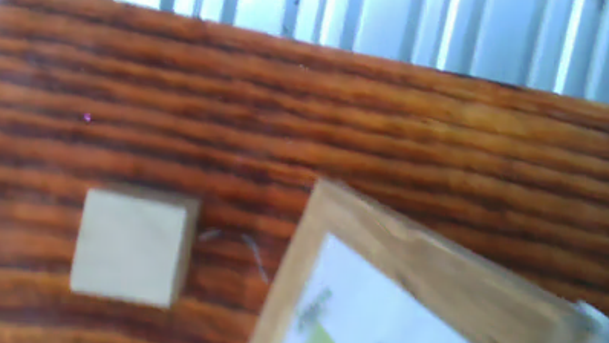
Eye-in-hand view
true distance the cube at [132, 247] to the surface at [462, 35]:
10 inches
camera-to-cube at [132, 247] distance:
15 inches
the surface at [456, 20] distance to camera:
18 inches
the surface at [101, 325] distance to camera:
18 inches
